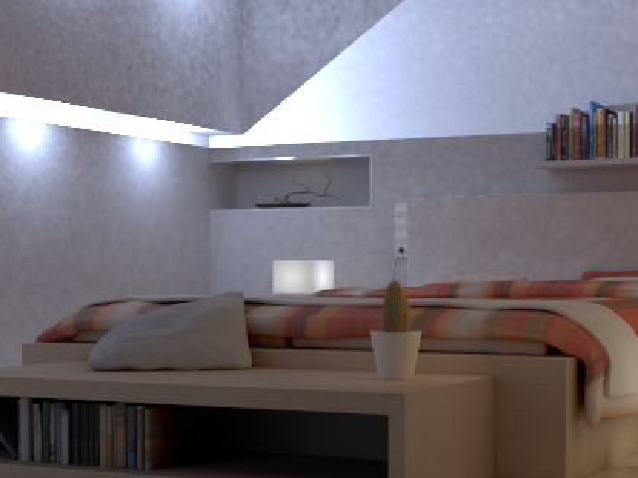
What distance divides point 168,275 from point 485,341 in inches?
146

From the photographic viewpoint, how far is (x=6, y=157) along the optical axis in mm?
6326

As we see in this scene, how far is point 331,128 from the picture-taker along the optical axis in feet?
24.7

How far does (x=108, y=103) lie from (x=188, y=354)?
111 inches

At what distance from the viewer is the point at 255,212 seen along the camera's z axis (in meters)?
7.74

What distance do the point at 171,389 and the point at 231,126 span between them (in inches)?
165

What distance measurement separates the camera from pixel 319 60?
24.9 feet

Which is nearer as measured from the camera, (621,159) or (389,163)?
(621,159)

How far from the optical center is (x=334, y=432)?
157 inches

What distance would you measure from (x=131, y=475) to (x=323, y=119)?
4137 millimetres

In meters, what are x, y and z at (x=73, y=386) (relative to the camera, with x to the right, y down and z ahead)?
(-0.68, 0.41, 3.76)

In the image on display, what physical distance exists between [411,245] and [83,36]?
1988 millimetres

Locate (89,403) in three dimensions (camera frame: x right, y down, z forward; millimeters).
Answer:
(-648, 466, 3854)

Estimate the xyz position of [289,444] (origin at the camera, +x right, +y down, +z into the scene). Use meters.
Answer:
(-0.09, 0.62, 4.06)

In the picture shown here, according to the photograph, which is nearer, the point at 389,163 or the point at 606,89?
the point at 606,89

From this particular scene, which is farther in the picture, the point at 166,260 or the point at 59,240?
the point at 166,260

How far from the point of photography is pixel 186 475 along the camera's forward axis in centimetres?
363

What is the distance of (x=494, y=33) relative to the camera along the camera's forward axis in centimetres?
711

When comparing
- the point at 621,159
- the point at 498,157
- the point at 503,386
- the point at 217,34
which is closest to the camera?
the point at 503,386

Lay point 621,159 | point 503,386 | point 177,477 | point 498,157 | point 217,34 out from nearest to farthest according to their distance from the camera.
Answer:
point 177,477, point 503,386, point 621,159, point 498,157, point 217,34

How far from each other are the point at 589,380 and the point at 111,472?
1358 millimetres

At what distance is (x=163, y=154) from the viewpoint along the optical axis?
747 cm

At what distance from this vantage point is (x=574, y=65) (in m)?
6.91
